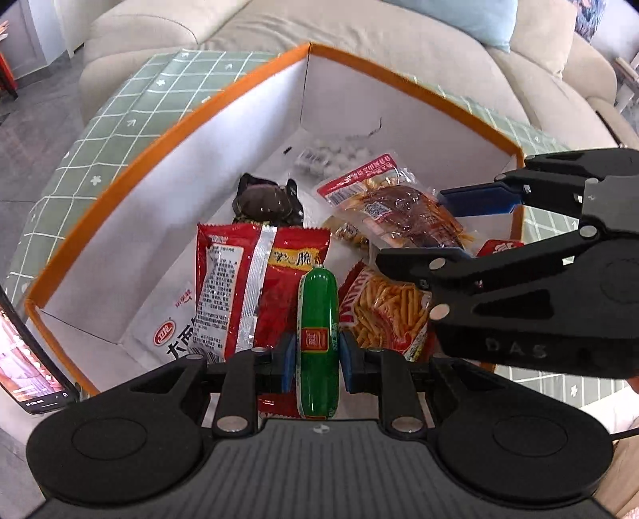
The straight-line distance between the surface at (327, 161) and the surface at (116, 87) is 52.0 cm.
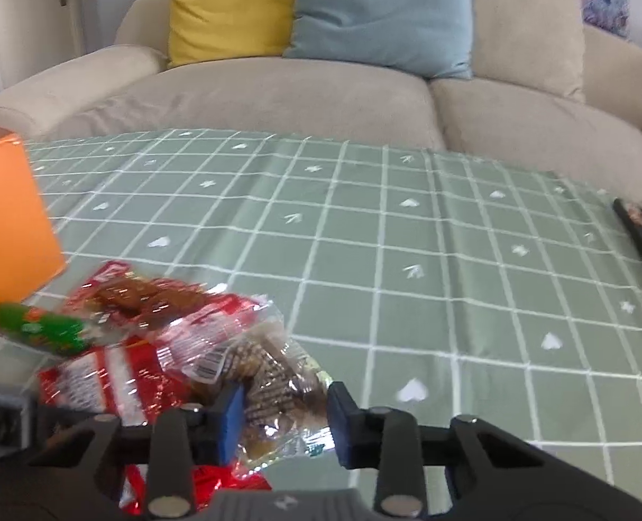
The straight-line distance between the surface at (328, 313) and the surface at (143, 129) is 46.2 cm.
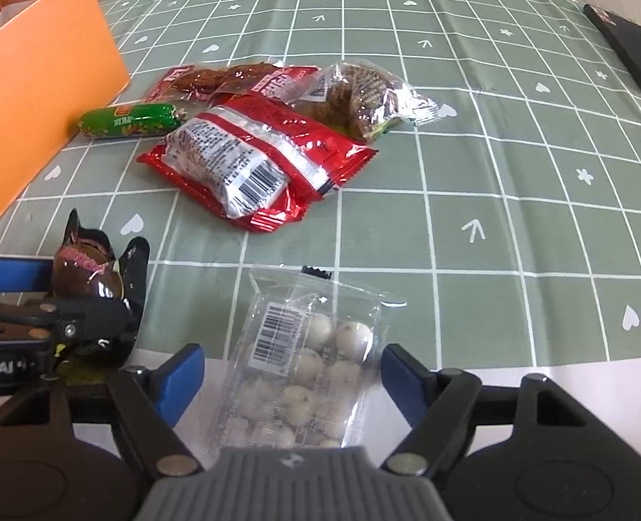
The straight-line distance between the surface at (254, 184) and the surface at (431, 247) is 9.4 cm.
